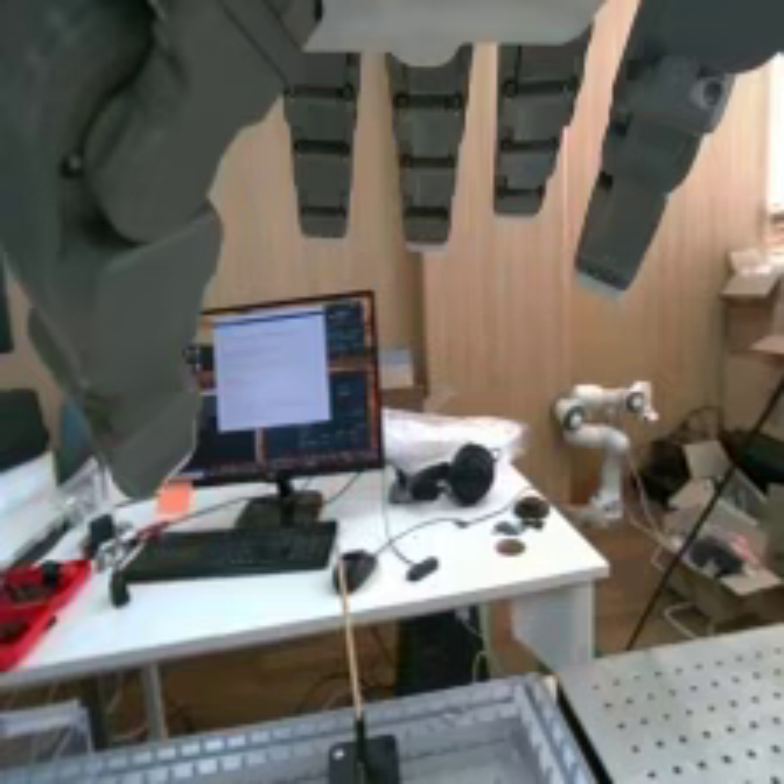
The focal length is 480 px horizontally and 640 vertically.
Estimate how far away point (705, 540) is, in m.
2.115
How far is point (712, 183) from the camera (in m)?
2.989
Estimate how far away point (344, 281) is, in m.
2.795
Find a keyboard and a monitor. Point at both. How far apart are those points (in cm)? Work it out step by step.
Keyboard: at (236, 551), depth ≈ 100.4 cm
Monitor: at (288, 390), depth ≈ 114.2 cm
Offset across the image ≈ 26.7 cm
Depth offset = 114.2 - 100.4 = 13.8 cm
Straight-line distance = sqrt(offset across the image^2 + depth offset^2) = sqrt(26.7^2 + 13.8^2) = 30.1 cm
